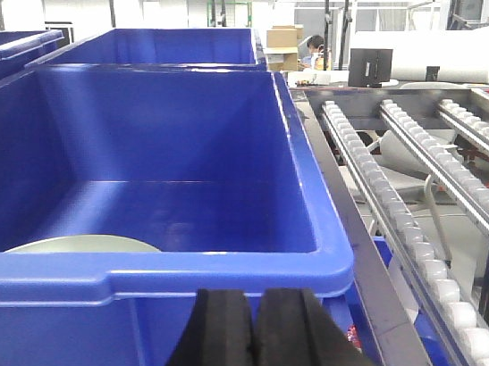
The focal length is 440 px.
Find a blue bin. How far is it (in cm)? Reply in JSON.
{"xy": [229, 48], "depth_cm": 101.3}
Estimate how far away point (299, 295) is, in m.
0.11
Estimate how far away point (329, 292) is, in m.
0.20
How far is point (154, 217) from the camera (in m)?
0.57
